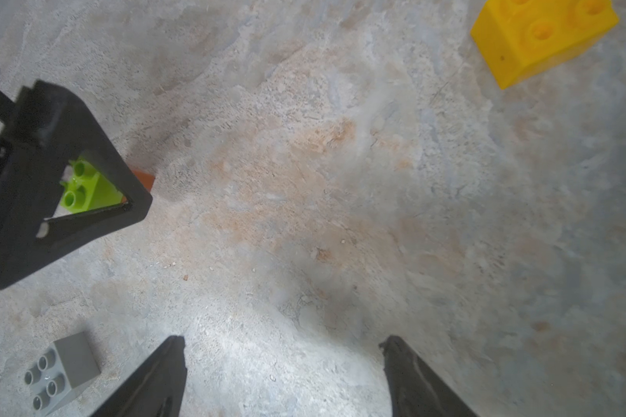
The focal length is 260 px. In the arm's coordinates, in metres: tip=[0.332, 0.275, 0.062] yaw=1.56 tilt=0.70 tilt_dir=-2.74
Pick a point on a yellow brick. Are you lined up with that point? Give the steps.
Yellow brick: pixel (542, 19)
Going straight down, the gripper lands at: (311, 315)
Error right in the image ~ 0.100 m
Error up in the image ~ 0.116 m
Image right, in the arm's axes = (cos(yaw), sin(yaw)) = (cos(1.56), sin(1.56)) = (0.011, 1.000)
Image up, in the arm's axes = (-sin(yaw), cos(yaw)) = (-1.000, 0.011)
Move = error right * image right + error up * image up = 0.100 * (0.011, 1.000) + 0.116 * (-1.000, 0.011) = (-0.115, 0.101) m
Target = tip + move = (0.332, 0.275) + (-0.115, 0.101) = (0.217, 0.376) m
Length of the move = sqrt((-0.115)**2 + 0.101**2) = 0.153 m
Lined up (within 0.02 m)? 0.153 >= 0.02, so no
